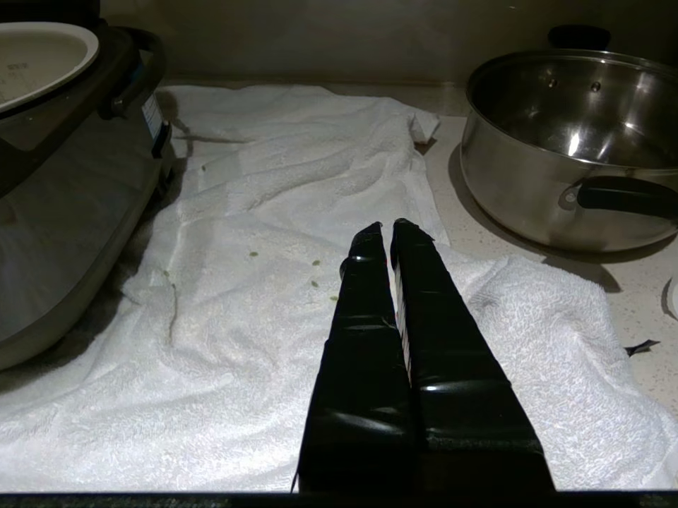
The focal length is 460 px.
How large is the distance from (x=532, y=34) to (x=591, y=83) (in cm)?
11.8

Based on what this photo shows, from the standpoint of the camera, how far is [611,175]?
341 mm

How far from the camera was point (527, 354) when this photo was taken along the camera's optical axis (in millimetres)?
263

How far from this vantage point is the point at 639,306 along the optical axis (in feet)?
1.234

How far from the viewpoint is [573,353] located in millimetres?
267

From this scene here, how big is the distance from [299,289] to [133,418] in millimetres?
154

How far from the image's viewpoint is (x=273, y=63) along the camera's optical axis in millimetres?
659

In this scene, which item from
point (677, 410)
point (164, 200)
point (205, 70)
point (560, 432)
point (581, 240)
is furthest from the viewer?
point (205, 70)

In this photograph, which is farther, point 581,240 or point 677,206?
point 581,240

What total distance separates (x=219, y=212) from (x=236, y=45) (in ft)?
1.023

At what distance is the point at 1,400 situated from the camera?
0.335 metres

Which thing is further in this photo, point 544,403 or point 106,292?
point 106,292

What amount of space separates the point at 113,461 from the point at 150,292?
0.465 feet

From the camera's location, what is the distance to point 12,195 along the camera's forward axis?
276 mm

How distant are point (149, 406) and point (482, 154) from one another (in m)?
0.344

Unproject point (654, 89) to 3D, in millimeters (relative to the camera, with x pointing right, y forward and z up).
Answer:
(335, 467, 175)

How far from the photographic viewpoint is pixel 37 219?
298 millimetres

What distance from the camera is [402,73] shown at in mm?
633

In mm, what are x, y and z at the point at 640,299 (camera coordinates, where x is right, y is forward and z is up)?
(262, 381, -40)

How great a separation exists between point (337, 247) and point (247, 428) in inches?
7.14

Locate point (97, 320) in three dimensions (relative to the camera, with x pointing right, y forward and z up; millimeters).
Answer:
(-200, 386, -56)

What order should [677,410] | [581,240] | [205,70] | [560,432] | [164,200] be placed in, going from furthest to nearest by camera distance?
[205,70] → [164,200] → [581,240] → [677,410] → [560,432]

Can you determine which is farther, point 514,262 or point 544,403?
point 514,262
